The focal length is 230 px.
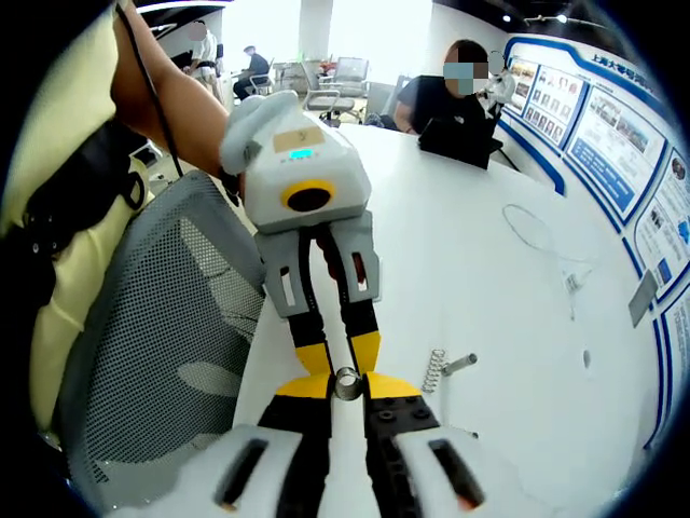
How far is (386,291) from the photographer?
0.288 metres

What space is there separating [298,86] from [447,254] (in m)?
4.352

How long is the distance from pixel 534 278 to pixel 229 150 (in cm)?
48.6

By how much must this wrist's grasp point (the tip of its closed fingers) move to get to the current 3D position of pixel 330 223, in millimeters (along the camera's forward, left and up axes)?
(29, 17, 91)

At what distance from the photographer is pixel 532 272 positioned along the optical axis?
0.338 metres

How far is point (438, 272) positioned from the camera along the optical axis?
12.37 inches

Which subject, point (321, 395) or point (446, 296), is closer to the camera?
point (321, 395)

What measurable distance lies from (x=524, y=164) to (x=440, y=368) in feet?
10.994

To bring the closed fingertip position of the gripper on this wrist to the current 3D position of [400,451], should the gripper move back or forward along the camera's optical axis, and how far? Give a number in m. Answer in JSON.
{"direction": "back", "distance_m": 0.080}

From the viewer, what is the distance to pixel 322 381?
9.6cm

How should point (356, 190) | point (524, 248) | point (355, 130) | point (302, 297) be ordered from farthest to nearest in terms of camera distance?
1. point (355, 130)
2. point (524, 248)
3. point (302, 297)
4. point (356, 190)

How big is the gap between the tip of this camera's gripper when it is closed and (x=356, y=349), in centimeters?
2.3

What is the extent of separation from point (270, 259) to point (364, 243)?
0.066 metres

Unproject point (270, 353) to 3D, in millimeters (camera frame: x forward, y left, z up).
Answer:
(228, 87, -96)

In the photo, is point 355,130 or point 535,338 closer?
point 535,338

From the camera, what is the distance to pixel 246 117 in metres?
0.096

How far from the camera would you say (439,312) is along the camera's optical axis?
27.7 cm

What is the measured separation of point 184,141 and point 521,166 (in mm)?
3520

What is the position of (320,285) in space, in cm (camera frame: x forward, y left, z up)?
(28.4, 3.6, -2.4)

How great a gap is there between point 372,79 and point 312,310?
221.5cm

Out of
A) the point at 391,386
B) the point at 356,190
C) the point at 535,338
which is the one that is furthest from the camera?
the point at 535,338

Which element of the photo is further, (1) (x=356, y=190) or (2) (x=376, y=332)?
(2) (x=376, y=332)

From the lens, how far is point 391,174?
1.502 ft

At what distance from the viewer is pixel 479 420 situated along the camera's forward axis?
193mm

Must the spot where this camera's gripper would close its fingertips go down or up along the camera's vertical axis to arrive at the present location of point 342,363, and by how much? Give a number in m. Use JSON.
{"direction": "down", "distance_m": 0.042}

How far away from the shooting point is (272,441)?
4.7 centimetres

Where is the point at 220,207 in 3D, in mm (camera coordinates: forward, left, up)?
(209, 137, 63)
